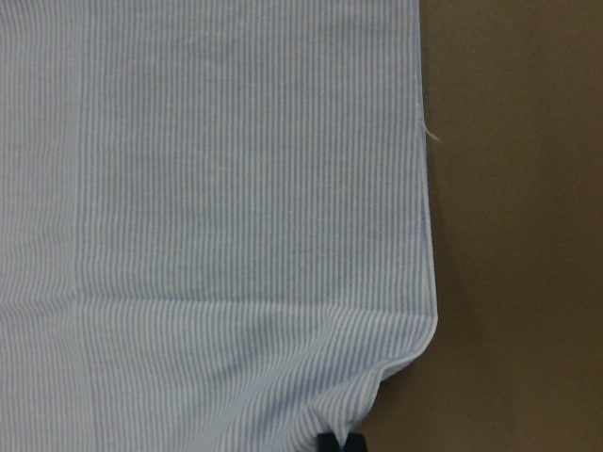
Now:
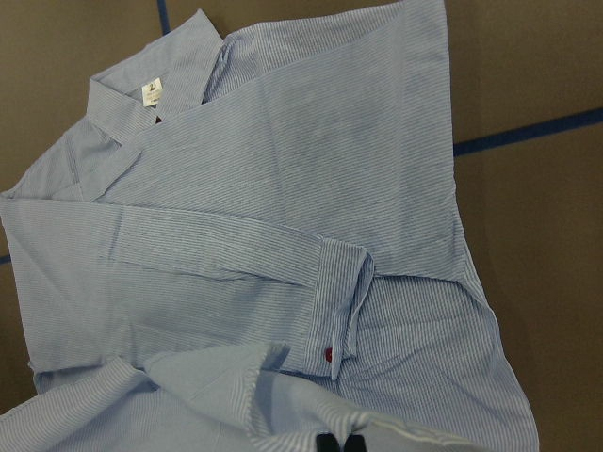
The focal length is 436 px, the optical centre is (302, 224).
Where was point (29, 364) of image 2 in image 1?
out of view
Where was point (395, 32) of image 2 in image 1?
out of view
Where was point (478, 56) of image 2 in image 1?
out of view
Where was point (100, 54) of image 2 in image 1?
out of view
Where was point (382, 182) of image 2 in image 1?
out of view
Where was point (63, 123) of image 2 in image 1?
out of view
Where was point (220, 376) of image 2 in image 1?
out of view
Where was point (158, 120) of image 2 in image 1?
out of view
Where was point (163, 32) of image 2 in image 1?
out of view
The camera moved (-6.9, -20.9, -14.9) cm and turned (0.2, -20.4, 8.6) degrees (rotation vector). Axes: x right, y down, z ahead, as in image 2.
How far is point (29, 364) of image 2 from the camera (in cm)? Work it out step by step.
In image 1: out of view, so can't triangulate
Depth by eye ≈ 52.4 cm
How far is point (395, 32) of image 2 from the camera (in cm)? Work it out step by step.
In image 1: out of view, so can't triangulate
Depth by eye ≈ 34.5 cm
